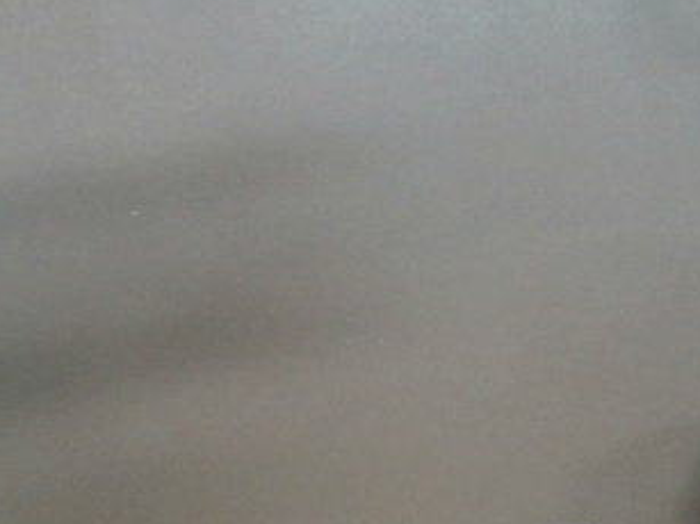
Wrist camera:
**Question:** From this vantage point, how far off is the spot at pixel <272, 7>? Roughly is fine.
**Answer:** 53 centimetres

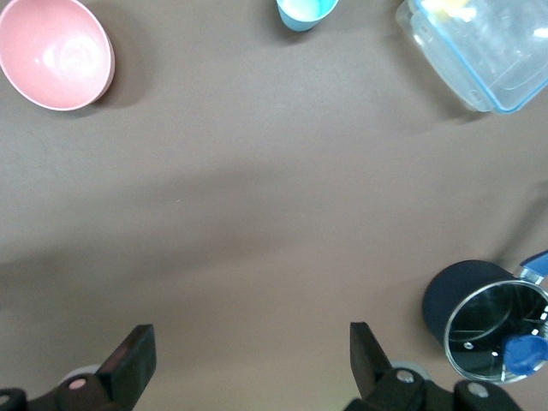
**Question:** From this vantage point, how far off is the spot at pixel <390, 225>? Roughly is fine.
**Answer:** 52 centimetres

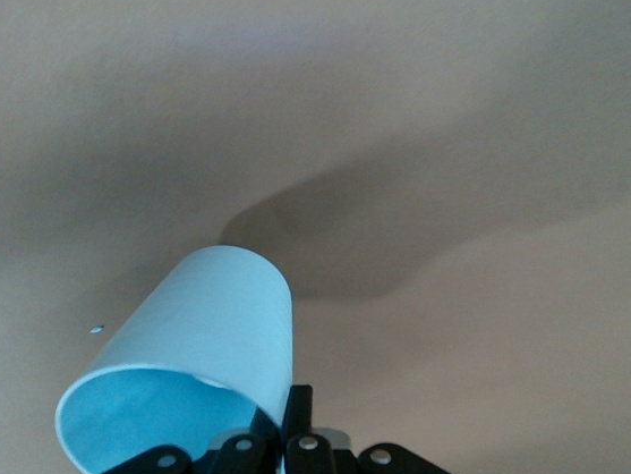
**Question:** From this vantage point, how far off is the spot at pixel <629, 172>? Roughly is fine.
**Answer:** 20 centimetres

